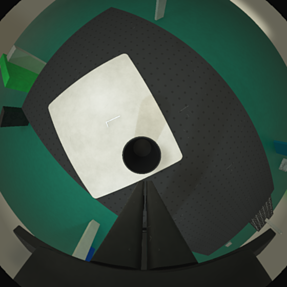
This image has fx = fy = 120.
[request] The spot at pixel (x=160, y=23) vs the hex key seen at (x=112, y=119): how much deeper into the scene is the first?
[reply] 66.2 centimetres.
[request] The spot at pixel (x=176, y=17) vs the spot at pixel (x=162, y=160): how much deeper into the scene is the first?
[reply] 61.2 centimetres.
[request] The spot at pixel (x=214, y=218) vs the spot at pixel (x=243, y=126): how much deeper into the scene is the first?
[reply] 5.5 centimetres.
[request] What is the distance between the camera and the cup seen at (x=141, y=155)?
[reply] Depth: 34.4 centimetres.
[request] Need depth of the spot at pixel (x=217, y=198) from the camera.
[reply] It's about 37.4 centimetres away.
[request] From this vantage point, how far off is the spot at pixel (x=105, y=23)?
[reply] 27.8 centimetres or so.
